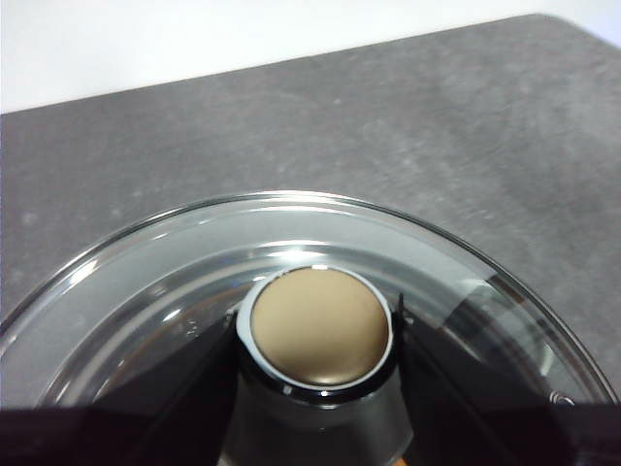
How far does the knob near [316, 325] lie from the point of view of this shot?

Close to 11.9 cm.

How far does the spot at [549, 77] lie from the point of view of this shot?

Close to 71.4 cm.

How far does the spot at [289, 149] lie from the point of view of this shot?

Close to 53.4 cm.

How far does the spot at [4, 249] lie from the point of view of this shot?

Close to 41.3 cm.

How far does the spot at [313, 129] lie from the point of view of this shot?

Close to 56.6 cm.

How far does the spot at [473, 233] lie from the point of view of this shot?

Close to 46.4 cm.

